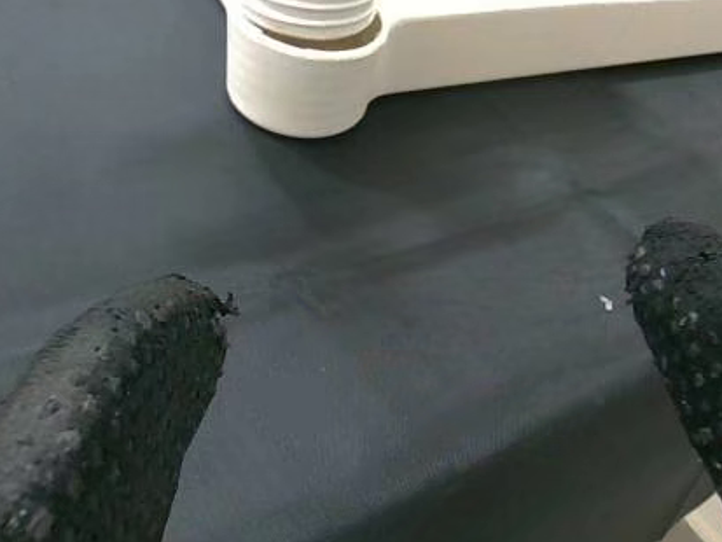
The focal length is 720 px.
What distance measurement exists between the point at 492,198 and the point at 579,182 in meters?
0.041

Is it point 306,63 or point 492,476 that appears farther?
point 306,63

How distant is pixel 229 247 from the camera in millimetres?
208

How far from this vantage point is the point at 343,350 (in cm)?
19.2

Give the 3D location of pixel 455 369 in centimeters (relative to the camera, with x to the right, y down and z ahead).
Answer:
(2.6, 2.7, 19.5)

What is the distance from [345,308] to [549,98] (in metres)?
0.155

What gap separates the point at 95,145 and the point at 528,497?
16.9 cm

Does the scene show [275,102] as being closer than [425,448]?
No

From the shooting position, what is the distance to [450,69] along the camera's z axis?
27.2 centimetres

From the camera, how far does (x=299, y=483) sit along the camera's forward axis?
166 mm

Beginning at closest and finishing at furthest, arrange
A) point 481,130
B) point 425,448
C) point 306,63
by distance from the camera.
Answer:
1. point 425,448
2. point 306,63
3. point 481,130

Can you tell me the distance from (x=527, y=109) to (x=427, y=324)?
0.130m

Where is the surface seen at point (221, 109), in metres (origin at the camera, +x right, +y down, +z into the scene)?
(-0.049, -0.057, 0.248)

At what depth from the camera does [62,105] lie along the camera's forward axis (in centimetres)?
23.3

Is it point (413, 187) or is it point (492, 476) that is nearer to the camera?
point (492, 476)

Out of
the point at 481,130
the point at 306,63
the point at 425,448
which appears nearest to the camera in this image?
the point at 425,448

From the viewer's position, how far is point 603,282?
0.756 feet

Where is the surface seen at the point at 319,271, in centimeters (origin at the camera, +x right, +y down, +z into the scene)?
(-1.2, 0.0, 20.9)

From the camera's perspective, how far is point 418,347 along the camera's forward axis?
197mm

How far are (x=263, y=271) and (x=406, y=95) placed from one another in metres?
0.110

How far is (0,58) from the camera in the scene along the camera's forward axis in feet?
0.795

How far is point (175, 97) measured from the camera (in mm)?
247

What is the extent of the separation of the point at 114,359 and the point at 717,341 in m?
0.067
